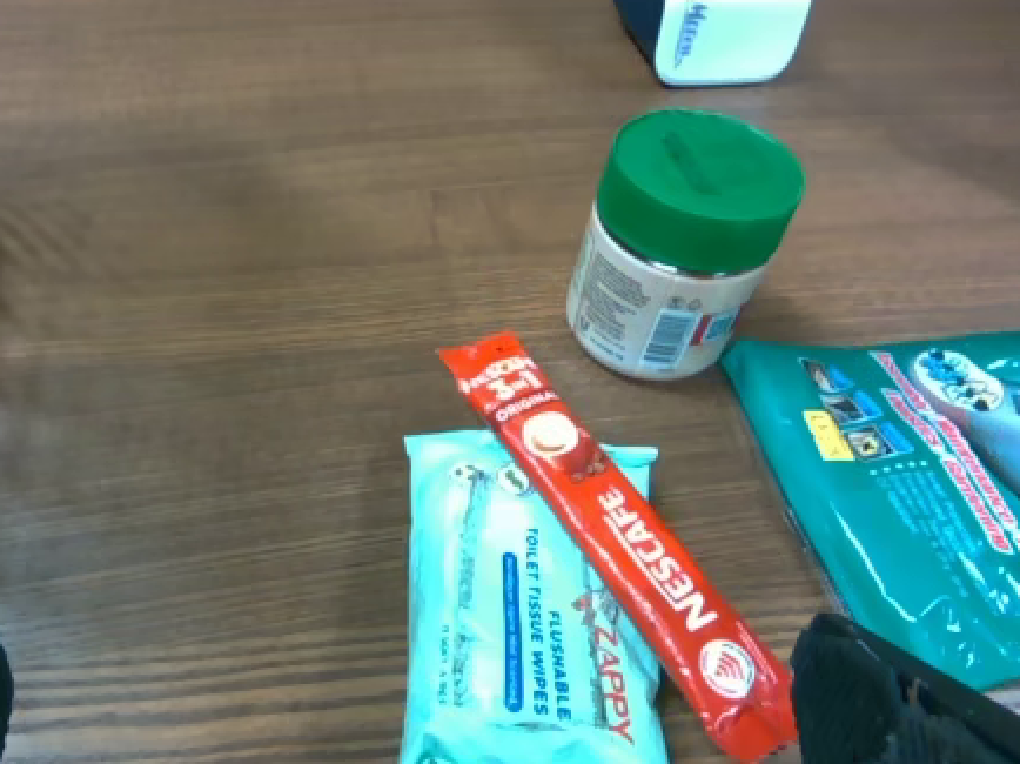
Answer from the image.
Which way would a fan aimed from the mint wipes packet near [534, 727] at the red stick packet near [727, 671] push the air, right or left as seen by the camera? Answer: Right.
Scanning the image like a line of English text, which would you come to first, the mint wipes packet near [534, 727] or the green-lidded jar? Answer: The mint wipes packet.
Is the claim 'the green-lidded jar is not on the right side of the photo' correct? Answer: No.
